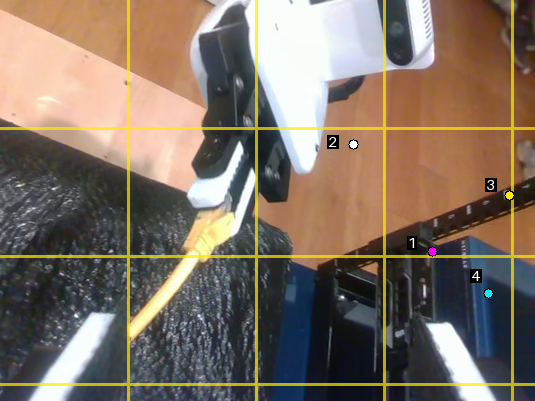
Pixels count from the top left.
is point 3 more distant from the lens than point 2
No
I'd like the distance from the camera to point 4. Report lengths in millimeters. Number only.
542
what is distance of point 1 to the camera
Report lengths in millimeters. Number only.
581
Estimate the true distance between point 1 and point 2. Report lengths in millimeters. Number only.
1888
